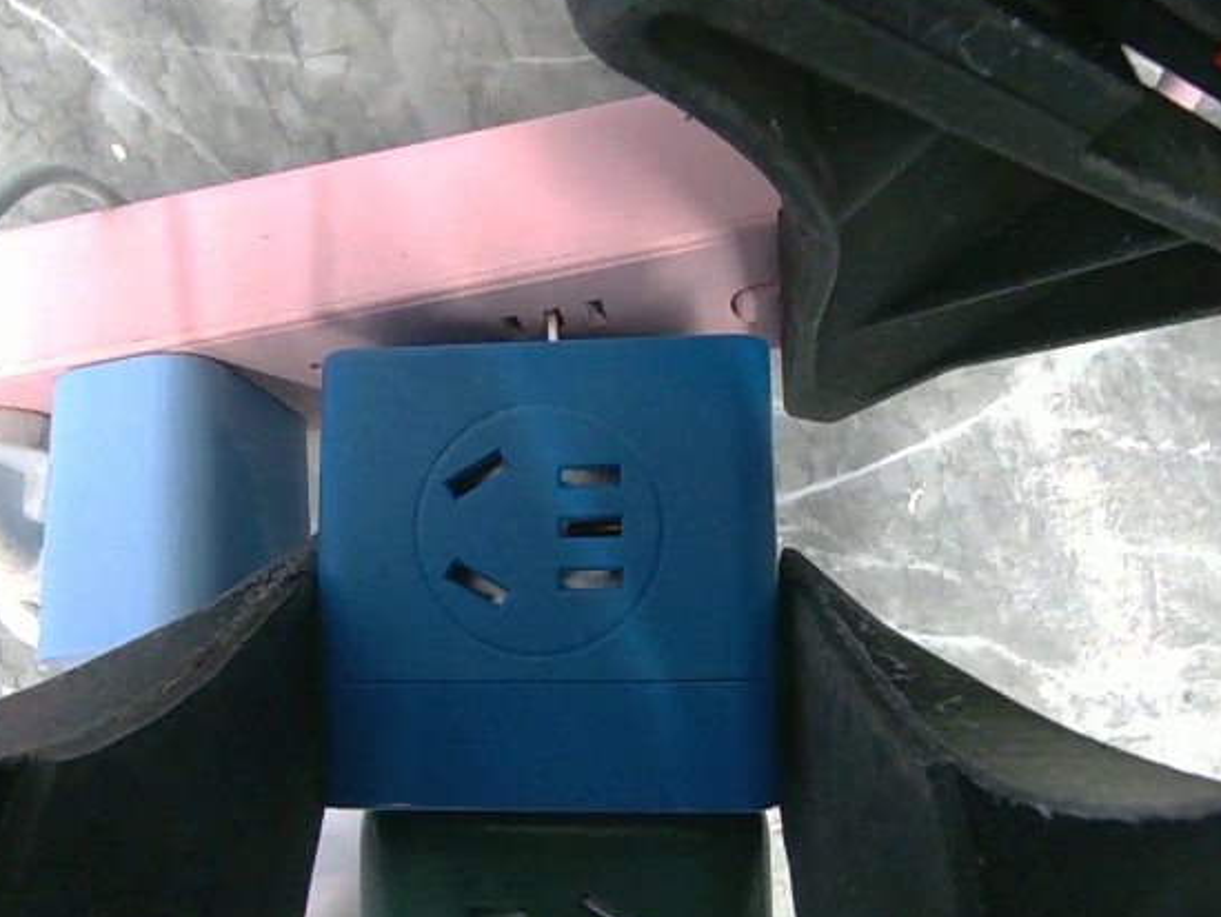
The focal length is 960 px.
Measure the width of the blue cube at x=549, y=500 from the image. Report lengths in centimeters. 5.7 centimeters.
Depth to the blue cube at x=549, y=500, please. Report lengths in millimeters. 119 millimeters.
